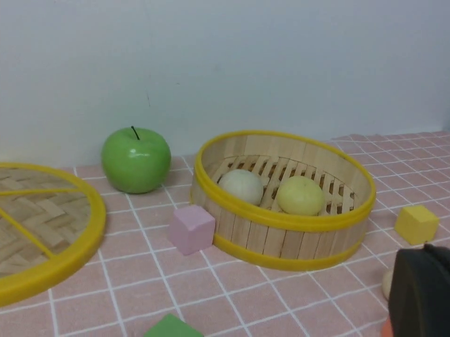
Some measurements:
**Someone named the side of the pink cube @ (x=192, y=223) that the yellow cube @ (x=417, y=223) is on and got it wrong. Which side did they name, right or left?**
left

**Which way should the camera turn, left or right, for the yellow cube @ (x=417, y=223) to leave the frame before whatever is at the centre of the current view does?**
left

